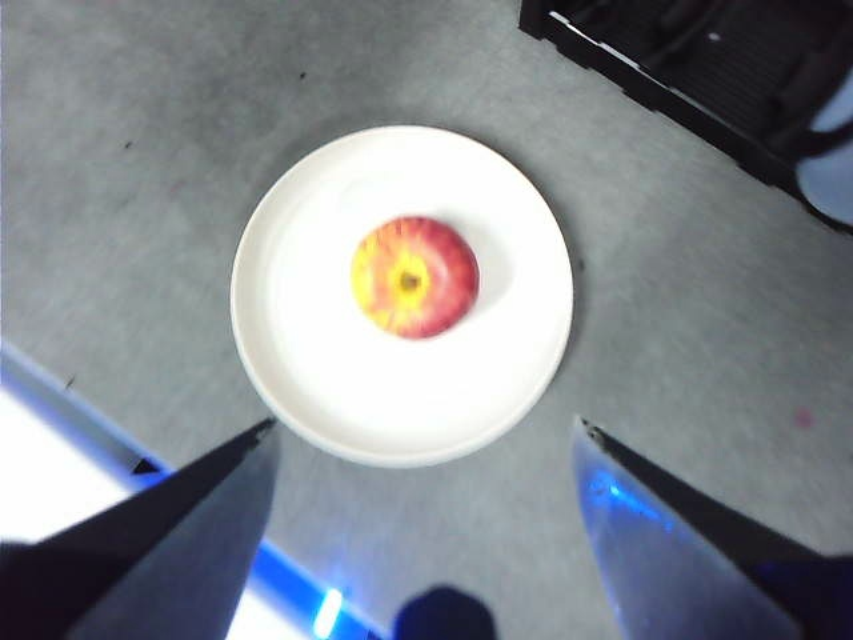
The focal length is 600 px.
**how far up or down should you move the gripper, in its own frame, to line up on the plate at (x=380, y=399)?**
4.1 inches down

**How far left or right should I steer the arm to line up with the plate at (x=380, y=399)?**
1.3 inches to the left

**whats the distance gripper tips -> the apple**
7.5 inches

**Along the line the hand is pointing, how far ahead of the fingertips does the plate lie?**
8.1 inches

